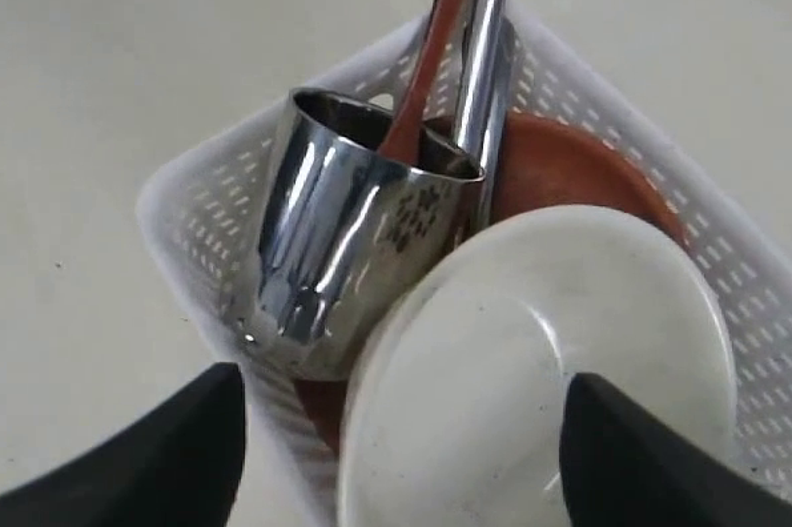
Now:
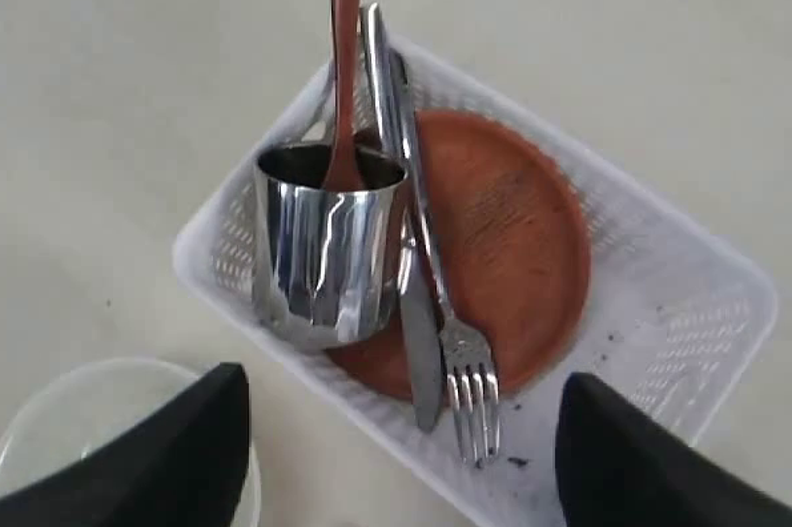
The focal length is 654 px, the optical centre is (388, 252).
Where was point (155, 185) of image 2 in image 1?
[164, 134]
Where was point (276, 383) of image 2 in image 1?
hidden
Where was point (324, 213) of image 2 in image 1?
[361, 185]
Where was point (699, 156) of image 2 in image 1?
out of view
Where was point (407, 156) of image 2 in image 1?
[487, 164]
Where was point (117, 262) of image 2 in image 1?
[87, 210]
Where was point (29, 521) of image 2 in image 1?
on the gripper
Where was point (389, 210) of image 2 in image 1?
[449, 214]
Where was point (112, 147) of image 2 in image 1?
[131, 79]
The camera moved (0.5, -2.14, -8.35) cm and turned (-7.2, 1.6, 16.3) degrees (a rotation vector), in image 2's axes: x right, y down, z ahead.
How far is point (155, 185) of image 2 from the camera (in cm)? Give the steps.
Same point in image 1: (164, 134)
Lens distortion: small
Without the rotation = (164, 134) rotated by (7.2, -1.6, -16.3) degrees = (101, 120)
Disparity in y = 120 - 185 = -65 px
Pixels from centre = 120 - 252 = -132 px
Depth = (focal length × move down - pixels from centre × move ahead) / disparity = (654 × (-2.14) - (-132) × (-8.35)) / (-65) = (-1399.56 - 1102.2) / (-65) = -2501.76 / (-65) = 38.5 cm
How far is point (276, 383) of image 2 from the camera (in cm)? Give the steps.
Same point in image 1: hidden, so can't triangulate
Estimated depth ≈ 35.7 cm
